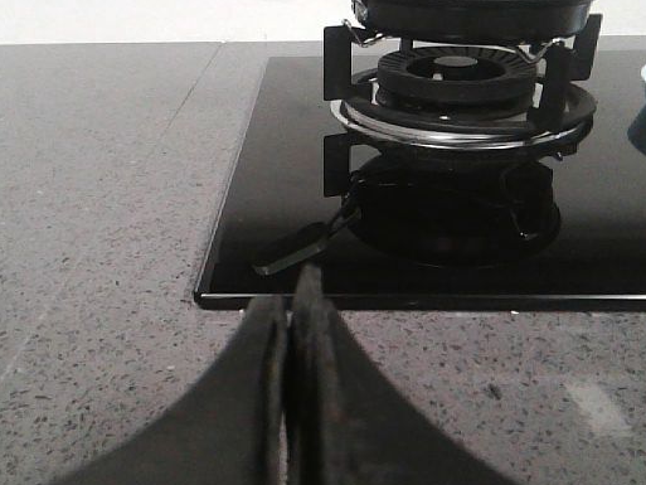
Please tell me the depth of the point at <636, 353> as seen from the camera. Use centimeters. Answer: Around 22.8 centimeters.
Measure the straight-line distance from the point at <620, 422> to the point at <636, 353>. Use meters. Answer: I get 0.038 meters.
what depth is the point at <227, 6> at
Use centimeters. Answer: Approximately 67.6 centimeters.
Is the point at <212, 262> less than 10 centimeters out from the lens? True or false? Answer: false
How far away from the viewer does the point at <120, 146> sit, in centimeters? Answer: About 41.1 centimeters.
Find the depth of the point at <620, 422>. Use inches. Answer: That's 7.9 inches.
